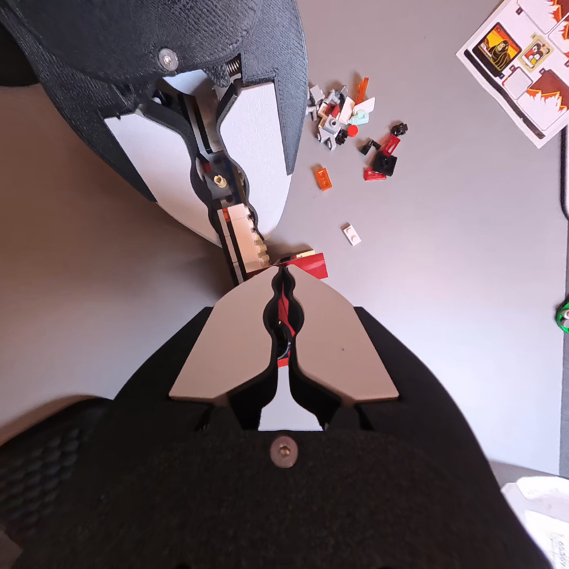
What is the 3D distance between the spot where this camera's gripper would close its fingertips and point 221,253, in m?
0.088

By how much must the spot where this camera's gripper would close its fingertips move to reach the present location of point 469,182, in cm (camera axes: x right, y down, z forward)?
(15.1, -7.5, 5.0)

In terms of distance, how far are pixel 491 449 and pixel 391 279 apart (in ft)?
0.652

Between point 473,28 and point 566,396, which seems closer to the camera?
point 473,28

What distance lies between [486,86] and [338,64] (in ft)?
0.376

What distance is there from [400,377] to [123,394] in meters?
0.077

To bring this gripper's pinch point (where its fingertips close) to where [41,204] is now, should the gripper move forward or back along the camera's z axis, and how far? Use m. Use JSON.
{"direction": "forward", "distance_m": 0.063}

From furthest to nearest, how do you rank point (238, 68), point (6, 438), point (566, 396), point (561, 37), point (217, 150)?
point (6, 438), point (566, 396), point (561, 37), point (217, 150), point (238, 68)

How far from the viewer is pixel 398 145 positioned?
19.2cm

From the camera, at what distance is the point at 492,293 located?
20.9 cm

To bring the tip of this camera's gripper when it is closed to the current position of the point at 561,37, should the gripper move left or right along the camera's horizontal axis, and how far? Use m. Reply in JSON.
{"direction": "right", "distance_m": 0.201}

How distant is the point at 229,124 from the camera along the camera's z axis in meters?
0.102

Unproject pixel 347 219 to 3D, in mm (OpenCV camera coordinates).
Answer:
(53, -55, 202)

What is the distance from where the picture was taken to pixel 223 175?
0.147 meters

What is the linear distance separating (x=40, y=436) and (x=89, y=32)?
315 millimetres

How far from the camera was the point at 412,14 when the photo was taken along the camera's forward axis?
0.580ft

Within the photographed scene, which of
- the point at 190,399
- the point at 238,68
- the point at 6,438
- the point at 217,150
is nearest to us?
the point at 190,399

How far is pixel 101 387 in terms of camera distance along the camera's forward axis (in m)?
0.233

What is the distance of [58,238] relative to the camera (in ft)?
0.693

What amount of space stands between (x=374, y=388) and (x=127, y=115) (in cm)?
13.2

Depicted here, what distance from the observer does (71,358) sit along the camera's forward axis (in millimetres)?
229

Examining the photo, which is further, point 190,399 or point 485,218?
point 485,218

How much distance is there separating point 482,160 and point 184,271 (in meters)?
0.265

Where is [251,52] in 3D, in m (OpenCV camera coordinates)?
(-0.012, -0.083, 0.085)

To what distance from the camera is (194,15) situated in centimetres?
7.3

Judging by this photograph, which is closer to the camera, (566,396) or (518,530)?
(518,530)

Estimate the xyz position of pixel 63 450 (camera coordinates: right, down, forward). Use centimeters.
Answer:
(-20.6, 15.4, 22.3)
